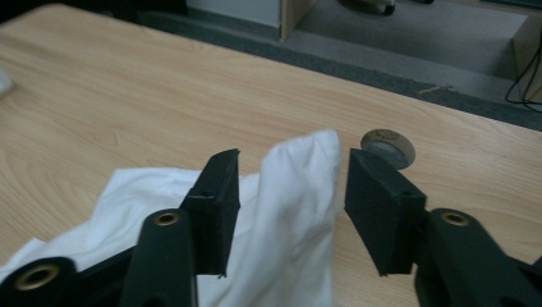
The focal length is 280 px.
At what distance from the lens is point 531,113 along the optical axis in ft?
3.52

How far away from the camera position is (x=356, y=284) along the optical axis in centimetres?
18.4

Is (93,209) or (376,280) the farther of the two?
(93,209)

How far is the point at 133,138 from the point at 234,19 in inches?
56.61

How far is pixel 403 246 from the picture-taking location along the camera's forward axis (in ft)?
0.23

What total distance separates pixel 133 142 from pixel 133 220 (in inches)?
3.31

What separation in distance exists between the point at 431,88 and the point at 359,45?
0.41m

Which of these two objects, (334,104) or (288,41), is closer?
(334,104)

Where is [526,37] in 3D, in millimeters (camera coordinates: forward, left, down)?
(1288, -1189, -537)

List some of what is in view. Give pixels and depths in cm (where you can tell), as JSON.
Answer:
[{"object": "shirt", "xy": [301, 211], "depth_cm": 18.7}, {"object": "round cable grommet", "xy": [387, 145]}]

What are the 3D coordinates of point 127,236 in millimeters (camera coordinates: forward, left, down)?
(196, 102, 59)

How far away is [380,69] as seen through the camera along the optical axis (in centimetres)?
124.7

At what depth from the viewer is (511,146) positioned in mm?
262

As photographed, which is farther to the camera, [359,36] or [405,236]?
[359,36]

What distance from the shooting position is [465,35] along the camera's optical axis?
1436 millimetres

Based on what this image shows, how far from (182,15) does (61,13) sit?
126.3cm

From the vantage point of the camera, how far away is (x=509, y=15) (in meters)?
1.56

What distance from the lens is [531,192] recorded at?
231 millimetres
